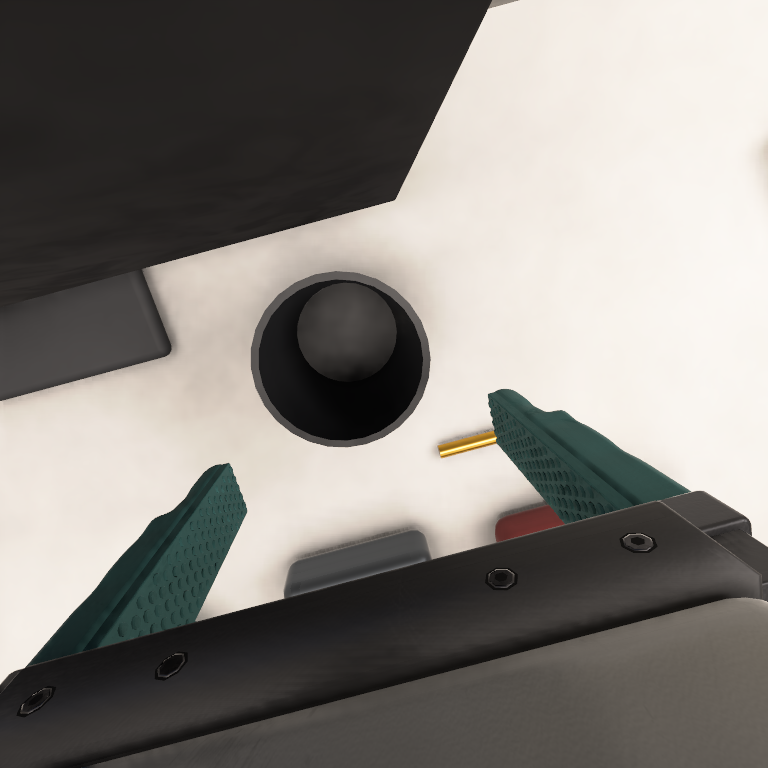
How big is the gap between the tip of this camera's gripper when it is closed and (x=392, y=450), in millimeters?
198

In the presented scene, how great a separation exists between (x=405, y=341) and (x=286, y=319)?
81 millimetres

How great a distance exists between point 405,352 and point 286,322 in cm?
8.2

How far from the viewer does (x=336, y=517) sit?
39.1 cm

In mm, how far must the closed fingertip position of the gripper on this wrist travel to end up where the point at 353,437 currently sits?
57

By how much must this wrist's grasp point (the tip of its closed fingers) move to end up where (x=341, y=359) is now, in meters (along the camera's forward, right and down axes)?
(0.169, -0.027, -0.049)

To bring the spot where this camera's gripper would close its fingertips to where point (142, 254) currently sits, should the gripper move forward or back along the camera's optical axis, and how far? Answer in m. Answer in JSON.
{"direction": "forward", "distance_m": 0.026}

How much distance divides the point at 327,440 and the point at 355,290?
0.484ft

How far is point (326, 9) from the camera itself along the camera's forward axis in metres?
0.061

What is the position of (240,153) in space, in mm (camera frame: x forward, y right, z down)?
(109, -36, -58)

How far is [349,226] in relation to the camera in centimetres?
33.2

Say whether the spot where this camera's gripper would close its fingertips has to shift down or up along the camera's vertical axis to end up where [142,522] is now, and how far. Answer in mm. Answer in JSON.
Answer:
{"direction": "down", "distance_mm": 93}

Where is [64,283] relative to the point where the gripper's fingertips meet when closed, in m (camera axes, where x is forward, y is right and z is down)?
(0.049, -0.164, -0.083)

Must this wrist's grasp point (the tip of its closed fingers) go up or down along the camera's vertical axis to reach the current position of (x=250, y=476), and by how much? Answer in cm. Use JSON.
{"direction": "down", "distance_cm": 5.1}

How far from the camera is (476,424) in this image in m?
0.378

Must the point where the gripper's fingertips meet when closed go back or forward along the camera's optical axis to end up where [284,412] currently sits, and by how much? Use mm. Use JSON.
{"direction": "forward", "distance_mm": 54}

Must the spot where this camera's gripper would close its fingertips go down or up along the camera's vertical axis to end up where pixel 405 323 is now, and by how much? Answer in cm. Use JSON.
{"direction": "up", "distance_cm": 6.7}

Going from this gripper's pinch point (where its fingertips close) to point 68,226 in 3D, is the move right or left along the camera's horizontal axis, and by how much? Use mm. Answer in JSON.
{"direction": "left", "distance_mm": 88}

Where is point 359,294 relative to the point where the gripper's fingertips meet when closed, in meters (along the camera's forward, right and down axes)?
(0.157, -0.011, -0.100)

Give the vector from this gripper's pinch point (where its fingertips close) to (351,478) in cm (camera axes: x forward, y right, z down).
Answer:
(20.0, -2.1, 5.5)
